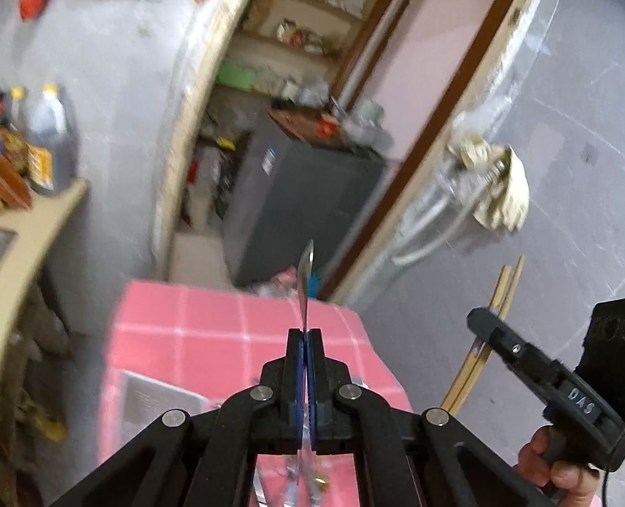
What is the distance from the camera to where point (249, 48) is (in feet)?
4.697

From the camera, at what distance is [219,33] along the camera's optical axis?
0.427m

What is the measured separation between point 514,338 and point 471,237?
742mm

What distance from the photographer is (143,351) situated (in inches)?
13.11

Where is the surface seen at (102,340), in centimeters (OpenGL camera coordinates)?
(-89.2, -36.0, -91.1)

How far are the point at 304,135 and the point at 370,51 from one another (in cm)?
99.6

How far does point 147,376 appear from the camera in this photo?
1.025 feet

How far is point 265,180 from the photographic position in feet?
3.751

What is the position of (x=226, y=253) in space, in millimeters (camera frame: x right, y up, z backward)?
(-485, 4, -1552)

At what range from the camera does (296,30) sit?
1.384 metres

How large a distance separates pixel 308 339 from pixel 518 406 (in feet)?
2.533

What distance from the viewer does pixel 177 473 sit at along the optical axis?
4.6 centimetres

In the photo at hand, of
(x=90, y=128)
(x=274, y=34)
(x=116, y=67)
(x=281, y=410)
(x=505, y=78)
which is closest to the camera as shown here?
(x=281, y=410)

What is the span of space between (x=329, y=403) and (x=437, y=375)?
0.884 meters

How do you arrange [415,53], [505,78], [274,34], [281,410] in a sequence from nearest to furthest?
[281,410] → [505,78] → [415,53] → [274,34]

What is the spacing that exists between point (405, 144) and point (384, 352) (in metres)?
0.887

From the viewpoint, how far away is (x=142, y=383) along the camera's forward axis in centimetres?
18.7

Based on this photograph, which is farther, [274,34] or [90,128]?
[274,34]

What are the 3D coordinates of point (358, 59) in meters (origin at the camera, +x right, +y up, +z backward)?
(0.305, 1.260, -1.496)

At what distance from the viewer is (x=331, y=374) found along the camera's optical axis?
3.51 inches

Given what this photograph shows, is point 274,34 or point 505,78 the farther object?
point 274,34

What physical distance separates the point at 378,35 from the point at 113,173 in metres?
1.703

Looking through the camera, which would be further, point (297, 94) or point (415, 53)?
point (297, 94)
